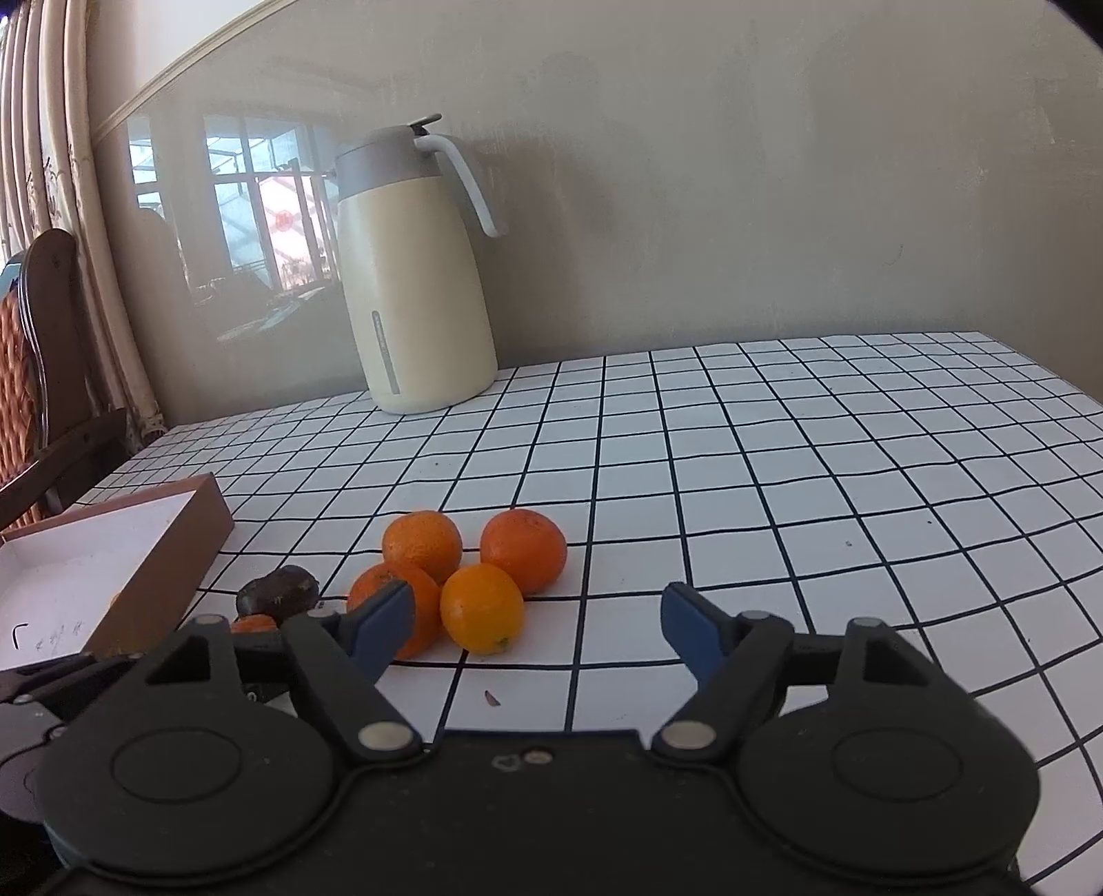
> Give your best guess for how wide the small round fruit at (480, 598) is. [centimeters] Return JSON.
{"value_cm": 3.3}
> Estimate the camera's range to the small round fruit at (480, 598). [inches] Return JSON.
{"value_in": 7.5}
